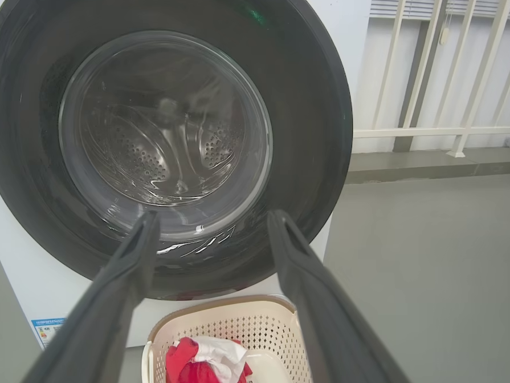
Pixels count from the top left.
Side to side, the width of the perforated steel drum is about 321 mm.
